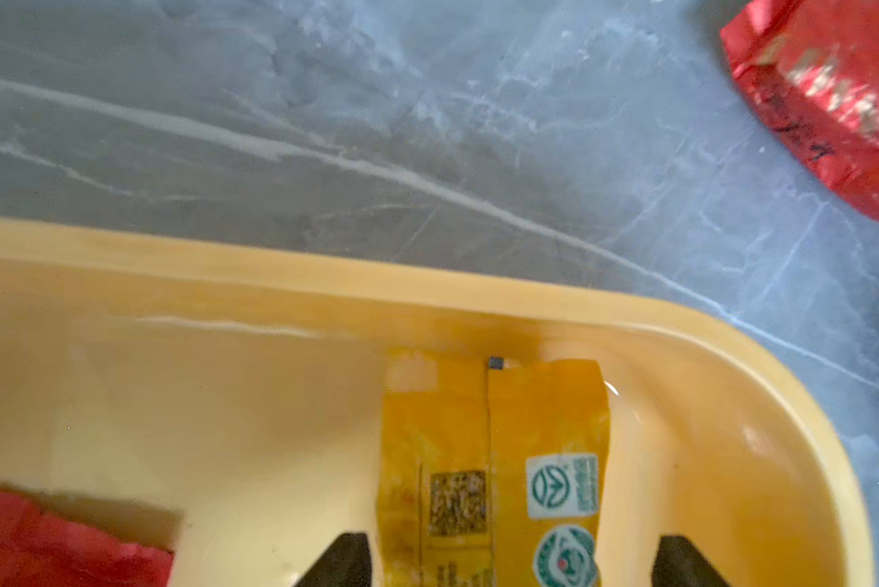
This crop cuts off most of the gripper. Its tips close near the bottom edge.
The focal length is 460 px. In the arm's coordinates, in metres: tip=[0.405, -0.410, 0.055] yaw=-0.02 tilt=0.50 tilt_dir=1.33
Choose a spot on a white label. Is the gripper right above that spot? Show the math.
White label: pixel (562, 480)
Where the gripper would land: (502, 555)
Error right in the image ≈ 0.014 m
Error up in the image ≈ 0.013 m
Image right, in the arm's axes = (cos(yaw), sin(yaw)) = (cos(-0.02), sin(-0.02)) = (1.000, -0.020)
Image up, in the arm's axes = (-sin(yaw), cos(yaw)) = (0.020, 1.000)
Move = error right * image right + error up * image up = 0.014 * (1.000, -0.020) + 0.013 * (0.020, 1.000) = (0.014, 0.013) m
Target = tip + move = (0.405, -0.410) + (0.014, 0.013) = (0.419, -0.397) m
Distance to move = sqrt(0.014^2 + 0.013^2) = 0.019 m
Lined up (within 0.02 m)? 0.019 < 0.02, so yes
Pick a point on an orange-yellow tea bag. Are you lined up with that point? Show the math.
Orange-yellow tea bag: pixel (494, 438)
Where the gripper would land: (502, 555)
Error right in the image ≈ -0.001 m
Error up in the image ≈ 0.022 m
Image right, in the arm's axes = (cos(yaw), sin(yaw)) = (cos(-0.02), sin(-0.02)) = (1.000, -0.020)
Image up, in the arm's axes = (-sin(yaw), cos(yaw)) = (0.020, 1.000)
Move = error right * image right + error up * image up = -0.001 * (1.000, -0.020) + 0.022 * (0.020, 1.000) = (-0.001, 0.022) m
Target = tip + move = (0.405, -0.410) + (-0.001, 0.022) = (0.404, -0.388) m
Distance to move = sqrt((-0.001)^2 + 0.022^2) = 0.022 m
Lined up (within 0.02 m)? 0.022 >= 0.02, so no
